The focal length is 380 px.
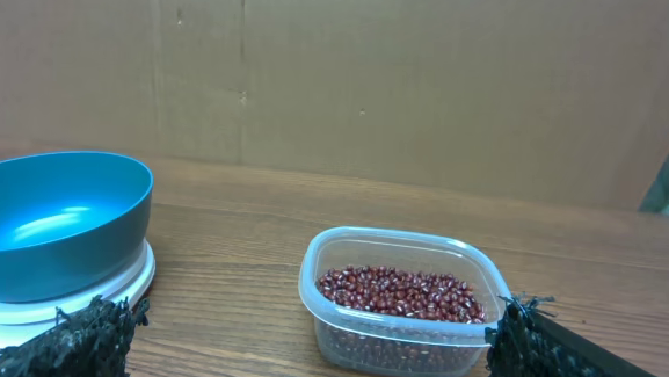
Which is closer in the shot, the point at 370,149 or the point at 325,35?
the point at 325,35

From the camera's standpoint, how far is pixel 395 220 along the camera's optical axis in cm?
52.0

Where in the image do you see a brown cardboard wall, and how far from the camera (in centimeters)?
(415,71), 55.8 centimeters

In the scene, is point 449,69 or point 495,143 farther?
point 495,143

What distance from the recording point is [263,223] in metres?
0.481

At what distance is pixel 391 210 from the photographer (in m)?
0.547

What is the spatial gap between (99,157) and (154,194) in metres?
0.158

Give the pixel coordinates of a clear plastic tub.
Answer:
(397, 336)

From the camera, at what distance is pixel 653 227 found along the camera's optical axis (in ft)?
1.881

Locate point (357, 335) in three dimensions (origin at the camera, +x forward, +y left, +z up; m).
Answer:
(0.262, -0.016, -0.102)

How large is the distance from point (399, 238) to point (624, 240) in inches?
15.15

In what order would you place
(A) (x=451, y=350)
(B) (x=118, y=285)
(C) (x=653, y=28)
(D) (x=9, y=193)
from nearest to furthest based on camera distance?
(A) (x=451, y=350) → (B) (x=118, y=285) → (D) (x=9, y=193) → (C) (x=653, y=28)

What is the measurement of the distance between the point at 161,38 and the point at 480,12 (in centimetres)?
46.9

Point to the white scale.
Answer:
[124, 289]

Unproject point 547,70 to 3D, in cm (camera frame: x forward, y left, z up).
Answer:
(54.1, -30.2, 16.8)

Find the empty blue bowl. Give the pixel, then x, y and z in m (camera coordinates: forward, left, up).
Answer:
(44, 223), at (0.355, 0.285, -0.034)

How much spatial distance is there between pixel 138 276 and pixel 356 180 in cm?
37.5

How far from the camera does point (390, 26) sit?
534mm

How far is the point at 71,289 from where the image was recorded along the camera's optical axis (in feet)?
0.901

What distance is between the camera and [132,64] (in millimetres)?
584

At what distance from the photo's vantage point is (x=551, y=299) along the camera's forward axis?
39.7 centimetres
